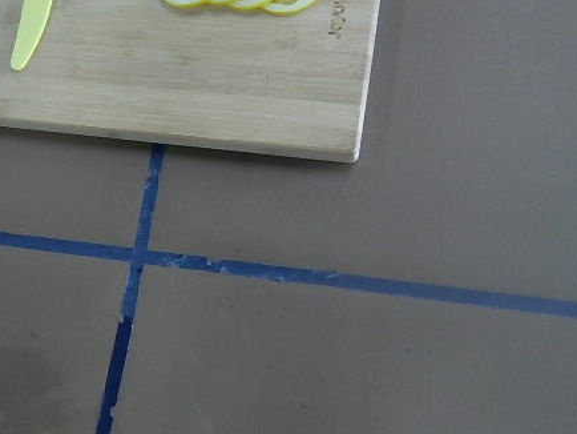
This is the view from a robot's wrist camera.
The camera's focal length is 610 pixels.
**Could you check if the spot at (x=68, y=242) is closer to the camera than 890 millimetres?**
Yes.

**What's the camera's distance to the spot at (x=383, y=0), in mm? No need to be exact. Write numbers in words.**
Four hundred fifty-four millimetres.

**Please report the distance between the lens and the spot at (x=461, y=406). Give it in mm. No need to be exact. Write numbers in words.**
Three hundred seventy-four millimetres.

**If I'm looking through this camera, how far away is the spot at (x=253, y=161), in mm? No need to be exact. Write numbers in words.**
Four hundred thirty-two millimetres.

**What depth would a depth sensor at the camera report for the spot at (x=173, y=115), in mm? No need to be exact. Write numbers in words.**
Four hundred thirty millimetres.

